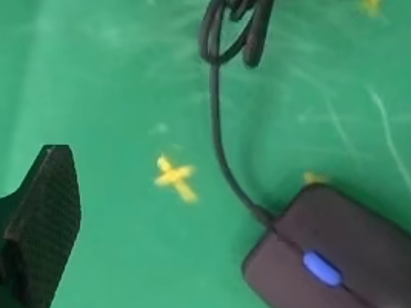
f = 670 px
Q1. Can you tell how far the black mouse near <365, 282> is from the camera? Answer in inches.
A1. 10.6

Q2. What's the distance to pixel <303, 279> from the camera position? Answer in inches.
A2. 10.7

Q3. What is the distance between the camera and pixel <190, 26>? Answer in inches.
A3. 9.4

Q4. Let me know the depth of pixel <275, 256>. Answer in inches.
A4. 10.7

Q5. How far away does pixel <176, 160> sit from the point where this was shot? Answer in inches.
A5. 10.2

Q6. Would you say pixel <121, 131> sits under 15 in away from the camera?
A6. Yes

